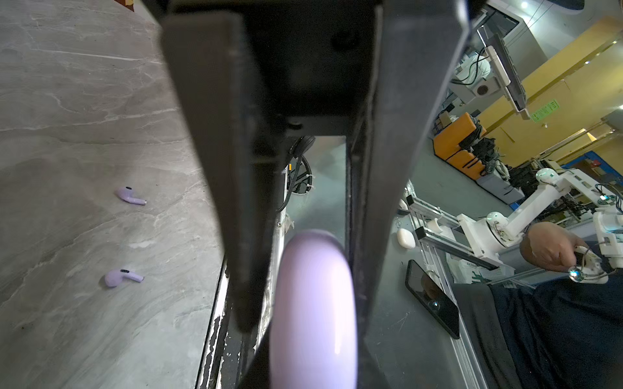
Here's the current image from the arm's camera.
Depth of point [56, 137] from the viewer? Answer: The depth is 10.7 inches.
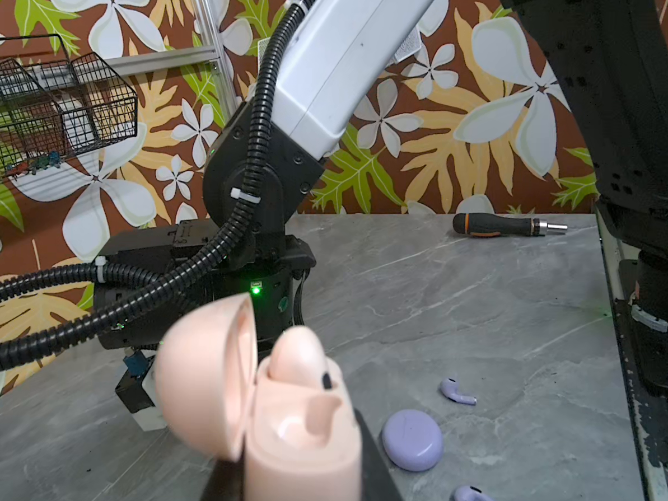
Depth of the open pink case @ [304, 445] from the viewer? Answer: The depth is 2.6 inches.
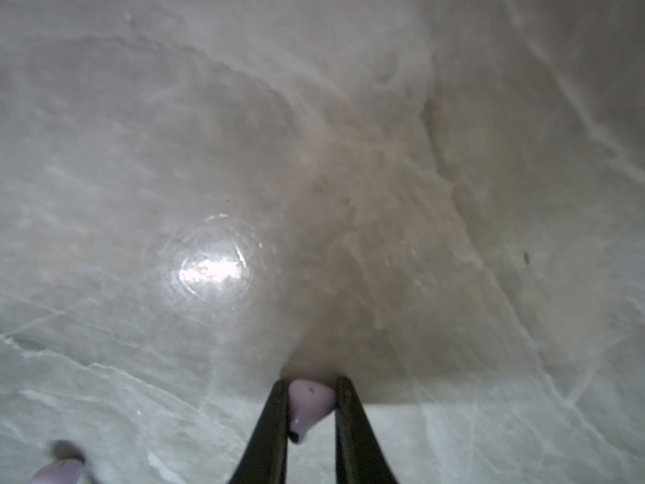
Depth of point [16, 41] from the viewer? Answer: The depth is 2.3 inches.
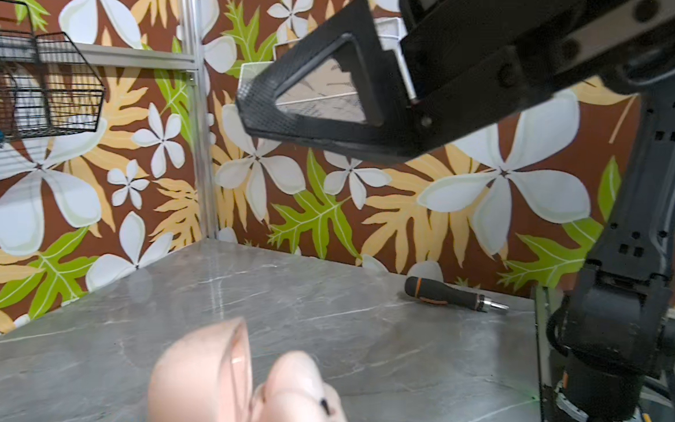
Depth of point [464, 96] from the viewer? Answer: The depth is 6.2 inches.
